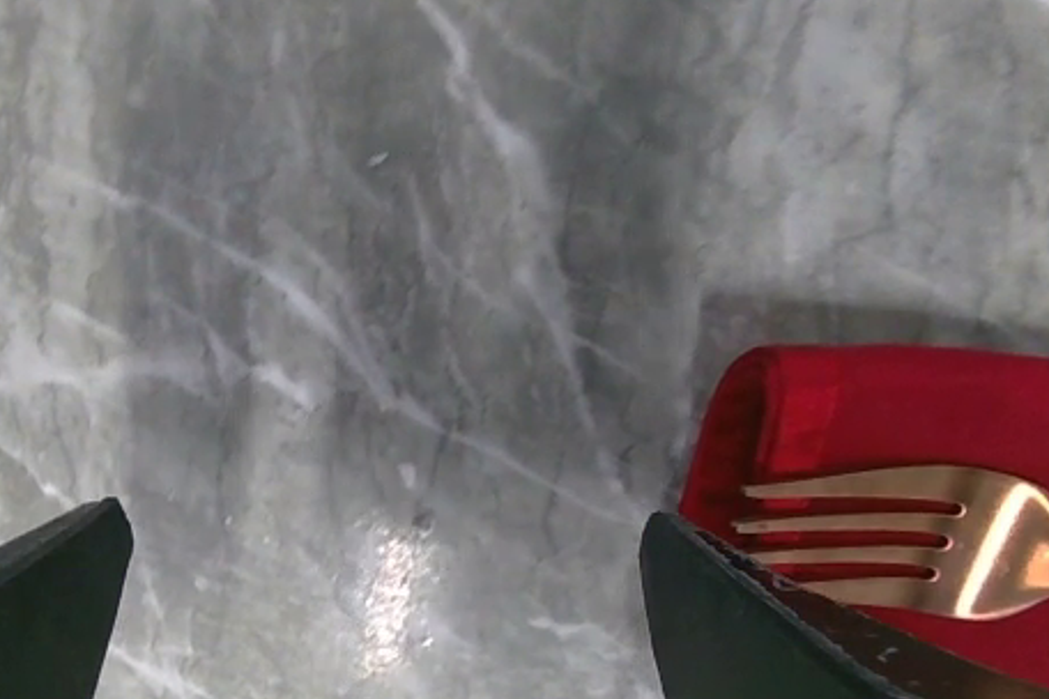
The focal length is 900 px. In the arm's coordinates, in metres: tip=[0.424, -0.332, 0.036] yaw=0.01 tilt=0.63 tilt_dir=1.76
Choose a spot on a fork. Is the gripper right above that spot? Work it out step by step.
Fork: at (1001, 557)
Going straight down, the gripper lands at: (401, 494)
Gap right in the picture ≈ 0.100 m
Gap up in the picture ≈ -0.001 m
Picture right, in the arm's axes = (cos(yaw), sin(yaw)) = (cos(0.01), sin(0.01)) = (1.000, 0.010)
Picture up, in the arm's axes = (-sin(yaw), cos(yaw)) = (-0.010, 1.000)
Move = gap right · picture right + gap up · picture up = 0.100 · (1.000, 0.010) + (-0.001) · (-0.010, 1.000) = (0.100, 0.000) m
New position = tip + move = (0.424, -0.332) + (0.100, 0.000) = (0.524, -0.332) m
Distance to move = √(0.100² + 0.000²) = 0.100 m
Lined up (within 0.02 m)? 0.100 ≥ 0.02, so no
